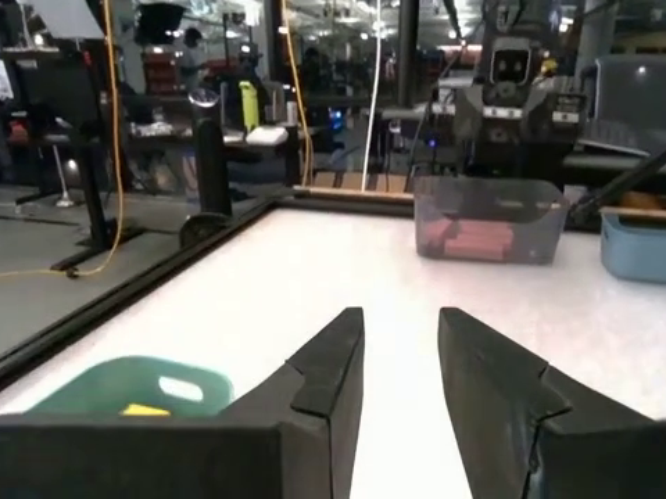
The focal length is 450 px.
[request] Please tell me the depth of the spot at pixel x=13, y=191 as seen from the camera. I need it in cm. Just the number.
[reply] 347.4
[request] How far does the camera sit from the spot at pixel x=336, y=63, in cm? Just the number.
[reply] 306.1
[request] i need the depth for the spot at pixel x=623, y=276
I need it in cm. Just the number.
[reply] 51.7
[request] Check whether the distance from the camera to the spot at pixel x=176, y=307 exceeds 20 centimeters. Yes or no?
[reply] Yes.
